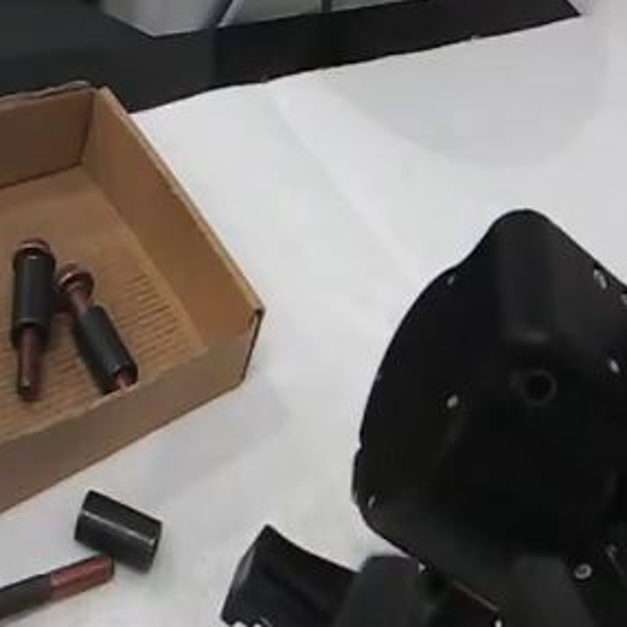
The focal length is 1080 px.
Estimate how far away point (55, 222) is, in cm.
52.0
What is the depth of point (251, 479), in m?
0.46
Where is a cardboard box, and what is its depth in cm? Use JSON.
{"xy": [202, 288], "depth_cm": 49.5}
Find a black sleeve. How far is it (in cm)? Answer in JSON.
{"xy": [119, 533], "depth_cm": 40.3}
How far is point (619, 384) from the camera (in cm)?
25.1
